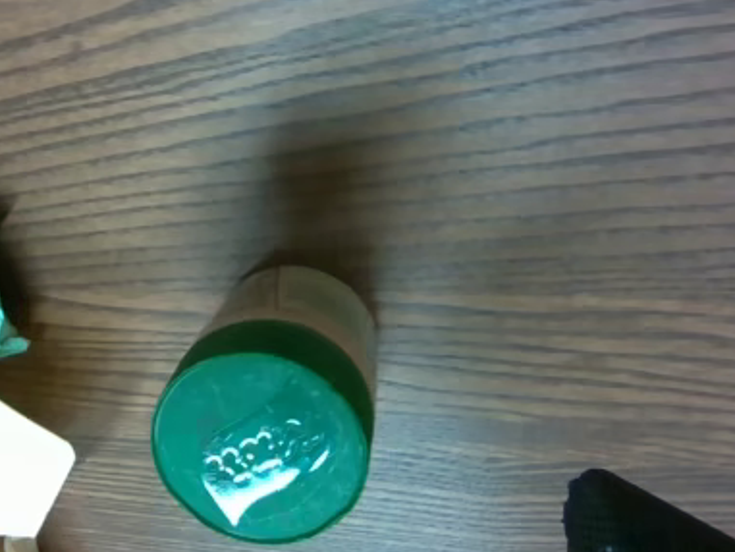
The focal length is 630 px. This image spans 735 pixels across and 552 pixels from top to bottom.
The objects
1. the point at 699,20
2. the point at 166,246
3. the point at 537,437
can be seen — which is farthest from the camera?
the point at 537,437

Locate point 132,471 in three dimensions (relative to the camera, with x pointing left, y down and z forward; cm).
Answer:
(11.3, 9.4, 28.7)

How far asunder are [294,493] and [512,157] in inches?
5.52

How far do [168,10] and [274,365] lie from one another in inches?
5.61

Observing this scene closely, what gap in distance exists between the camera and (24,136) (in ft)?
0.783

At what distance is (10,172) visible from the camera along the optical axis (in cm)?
24.3

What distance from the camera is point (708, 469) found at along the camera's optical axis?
273 mm

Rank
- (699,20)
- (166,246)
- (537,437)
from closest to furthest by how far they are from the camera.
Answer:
(699,20) < (166,246) < (537,437)

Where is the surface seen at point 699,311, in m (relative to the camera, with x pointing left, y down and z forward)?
(-0.121, 0.013, 0.253)

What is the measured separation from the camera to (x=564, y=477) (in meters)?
0.277

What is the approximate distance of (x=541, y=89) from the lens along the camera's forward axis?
0.755ft

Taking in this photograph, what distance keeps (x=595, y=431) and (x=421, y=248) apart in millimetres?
104

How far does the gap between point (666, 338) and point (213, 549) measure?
221mm

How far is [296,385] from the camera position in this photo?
0.571ft

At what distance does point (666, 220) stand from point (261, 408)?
16.2 centimetres

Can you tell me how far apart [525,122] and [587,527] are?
0.167 m

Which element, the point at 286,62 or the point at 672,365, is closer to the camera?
the point at 286,62

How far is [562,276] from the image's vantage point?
0.251 m

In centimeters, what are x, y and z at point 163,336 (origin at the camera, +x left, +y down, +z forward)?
(9.0, 2.7, 26.4)

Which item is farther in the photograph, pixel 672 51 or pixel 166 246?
pixel 166 246

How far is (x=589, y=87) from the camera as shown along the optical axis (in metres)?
0.230

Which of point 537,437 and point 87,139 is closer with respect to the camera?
point 87,139

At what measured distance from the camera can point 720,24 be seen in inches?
8.78
